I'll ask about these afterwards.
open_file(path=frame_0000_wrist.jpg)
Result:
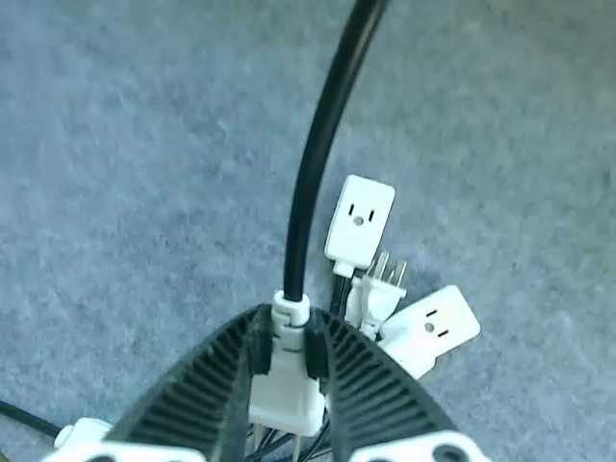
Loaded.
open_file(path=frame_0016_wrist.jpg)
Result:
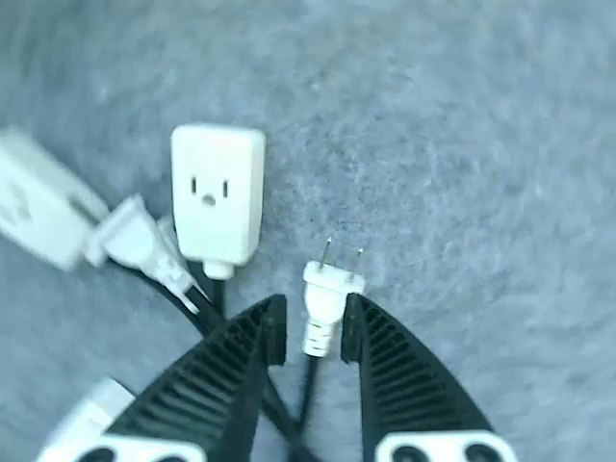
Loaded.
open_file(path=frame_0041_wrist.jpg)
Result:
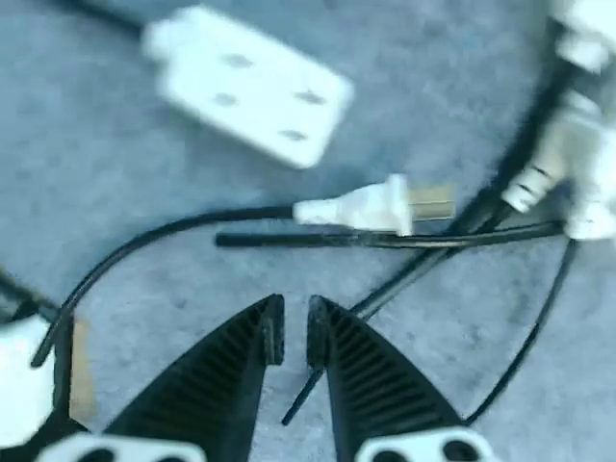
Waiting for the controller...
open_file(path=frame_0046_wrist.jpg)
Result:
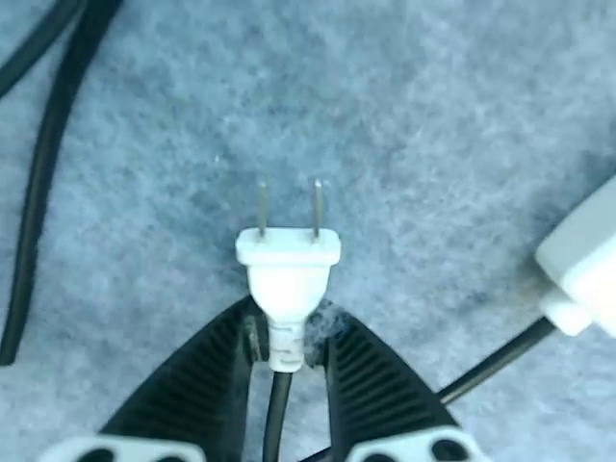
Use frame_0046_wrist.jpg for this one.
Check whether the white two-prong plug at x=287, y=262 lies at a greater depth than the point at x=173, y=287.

No.

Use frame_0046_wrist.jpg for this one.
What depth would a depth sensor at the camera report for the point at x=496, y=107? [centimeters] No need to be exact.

10 centimeters.

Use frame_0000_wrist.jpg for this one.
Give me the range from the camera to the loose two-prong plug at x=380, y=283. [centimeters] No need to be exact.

23 centimeters.

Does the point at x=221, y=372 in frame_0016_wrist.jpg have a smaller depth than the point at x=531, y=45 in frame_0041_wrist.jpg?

Yes.

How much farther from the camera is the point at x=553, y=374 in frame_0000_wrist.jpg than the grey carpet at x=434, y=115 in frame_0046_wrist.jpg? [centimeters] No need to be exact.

15 centimeters.

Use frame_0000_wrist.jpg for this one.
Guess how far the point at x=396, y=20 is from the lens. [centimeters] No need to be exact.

31 centimeters.

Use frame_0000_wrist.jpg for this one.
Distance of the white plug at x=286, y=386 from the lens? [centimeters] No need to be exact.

12 centimeters.

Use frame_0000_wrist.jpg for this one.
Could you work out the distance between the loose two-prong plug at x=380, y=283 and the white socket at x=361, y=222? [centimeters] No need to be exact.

4 centimeters.

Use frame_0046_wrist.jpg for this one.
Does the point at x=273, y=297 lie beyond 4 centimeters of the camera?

Yes.

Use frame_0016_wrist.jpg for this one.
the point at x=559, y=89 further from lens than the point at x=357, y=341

Yes.

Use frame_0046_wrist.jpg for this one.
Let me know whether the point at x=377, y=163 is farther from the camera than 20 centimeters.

No.

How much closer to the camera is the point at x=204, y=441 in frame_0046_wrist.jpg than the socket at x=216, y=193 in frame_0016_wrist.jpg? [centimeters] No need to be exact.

7 centimeters.

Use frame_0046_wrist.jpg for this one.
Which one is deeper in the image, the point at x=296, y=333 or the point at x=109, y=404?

The point at x=109, y=404.

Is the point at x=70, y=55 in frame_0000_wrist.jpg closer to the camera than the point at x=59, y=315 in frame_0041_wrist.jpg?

No.

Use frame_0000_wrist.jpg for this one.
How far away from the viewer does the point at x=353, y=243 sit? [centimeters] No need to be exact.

24 centimeters.

